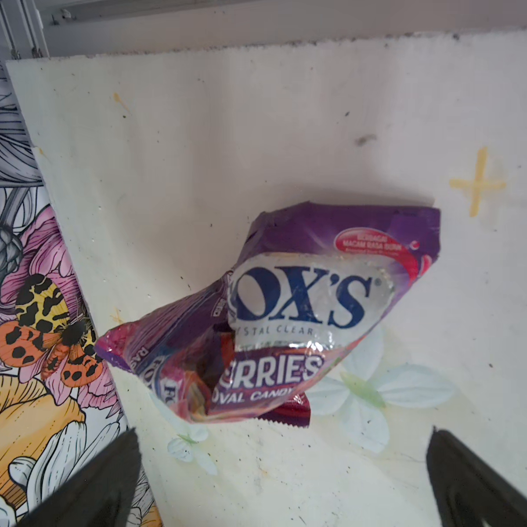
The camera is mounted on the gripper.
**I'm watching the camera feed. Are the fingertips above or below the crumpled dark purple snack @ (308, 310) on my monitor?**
below

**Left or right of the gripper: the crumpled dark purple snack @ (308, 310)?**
right

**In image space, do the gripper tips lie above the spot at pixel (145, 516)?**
yes

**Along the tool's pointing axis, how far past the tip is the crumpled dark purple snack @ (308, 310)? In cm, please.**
3.3

